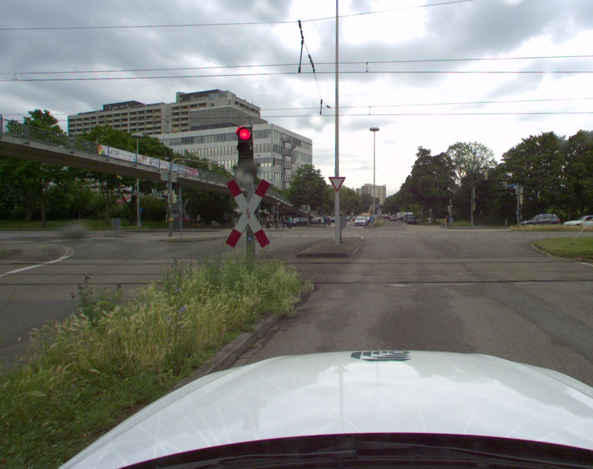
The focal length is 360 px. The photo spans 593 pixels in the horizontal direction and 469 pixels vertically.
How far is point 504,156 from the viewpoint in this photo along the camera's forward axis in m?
50.7

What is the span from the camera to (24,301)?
7.83m

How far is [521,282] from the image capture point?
721 cm

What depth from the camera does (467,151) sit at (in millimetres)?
64490

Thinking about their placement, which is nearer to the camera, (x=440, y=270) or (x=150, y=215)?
(x=440, y=270)

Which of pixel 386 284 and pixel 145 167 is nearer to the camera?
pixel 386 284

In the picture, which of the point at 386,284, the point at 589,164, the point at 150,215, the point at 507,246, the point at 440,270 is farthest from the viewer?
the point at 150,215

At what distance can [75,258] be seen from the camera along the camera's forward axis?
52.6 ft

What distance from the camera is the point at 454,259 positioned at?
38.3ft

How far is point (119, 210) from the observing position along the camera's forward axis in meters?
74.7

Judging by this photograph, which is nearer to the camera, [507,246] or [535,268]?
[535,268]

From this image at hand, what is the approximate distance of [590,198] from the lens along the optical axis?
4274cm

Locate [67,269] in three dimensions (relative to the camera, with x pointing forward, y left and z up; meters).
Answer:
(12.54, 6.51, -0.98)

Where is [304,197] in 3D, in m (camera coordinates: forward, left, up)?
(51.85, -1.56, 5.15)

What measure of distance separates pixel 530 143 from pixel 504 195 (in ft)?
29.9

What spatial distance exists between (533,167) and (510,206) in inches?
356

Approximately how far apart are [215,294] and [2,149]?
2564cm

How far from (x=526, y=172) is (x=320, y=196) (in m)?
29.7

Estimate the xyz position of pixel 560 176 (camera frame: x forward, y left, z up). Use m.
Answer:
(44.88, -38.23, 8.12)

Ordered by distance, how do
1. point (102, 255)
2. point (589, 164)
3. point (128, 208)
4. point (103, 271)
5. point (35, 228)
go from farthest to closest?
point (128, 208) > point (35, 228) > point (589, 164) > point (102, 255) > point (103, 271)

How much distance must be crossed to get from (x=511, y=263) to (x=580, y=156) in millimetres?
48174

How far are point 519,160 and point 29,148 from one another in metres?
52.7

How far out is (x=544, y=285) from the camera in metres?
6.76
